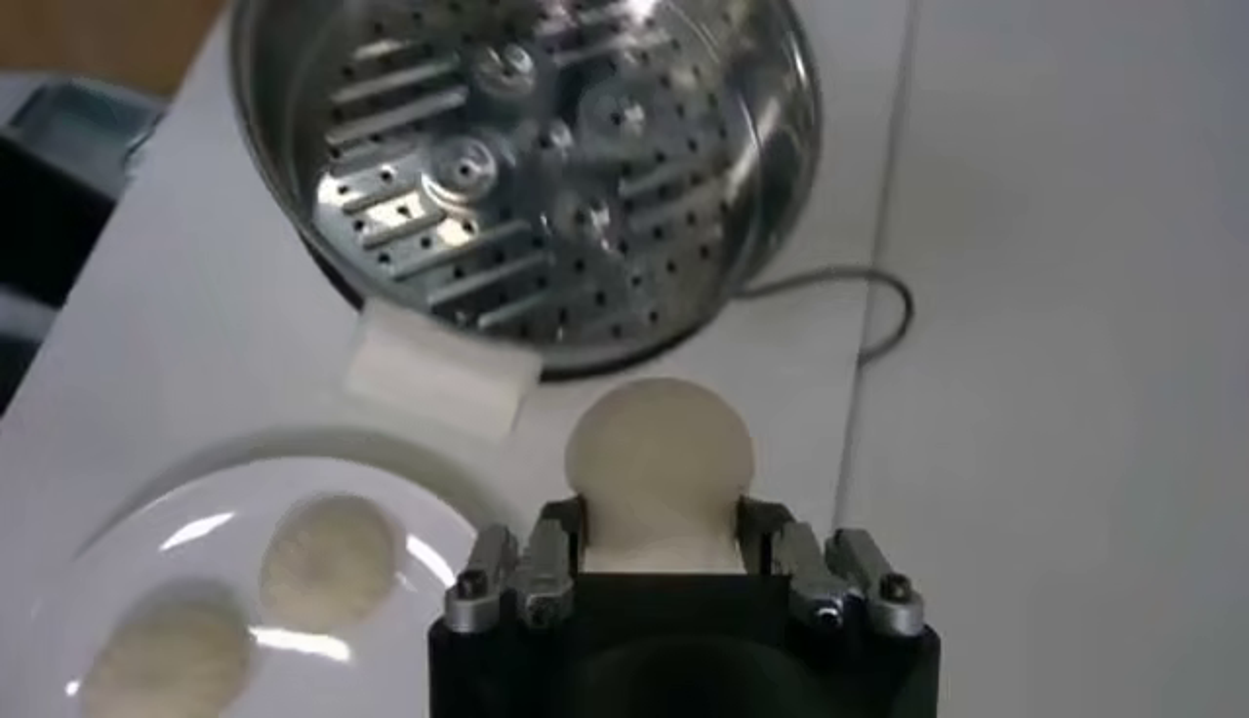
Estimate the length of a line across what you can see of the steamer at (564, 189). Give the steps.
Physical span ≈ 26.2 cm
Edge pixels: (268, 189), (810, 189)
Apparent span = 810 - 268 = 542 px
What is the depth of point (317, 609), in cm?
43.3
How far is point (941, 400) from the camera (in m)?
0.58
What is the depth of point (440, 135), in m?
0.38
